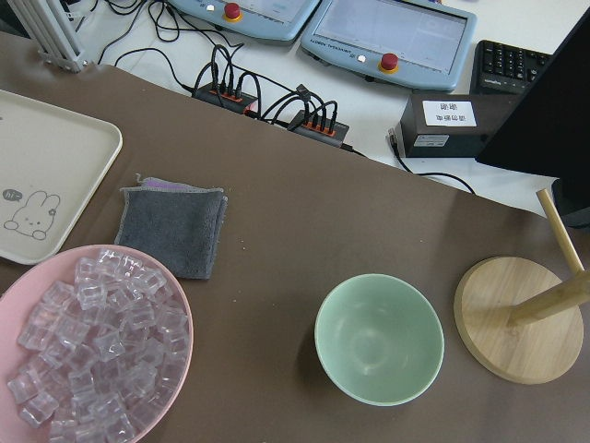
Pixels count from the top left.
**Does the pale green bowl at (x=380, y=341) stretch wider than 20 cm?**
No.

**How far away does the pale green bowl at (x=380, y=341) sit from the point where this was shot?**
483 mm.

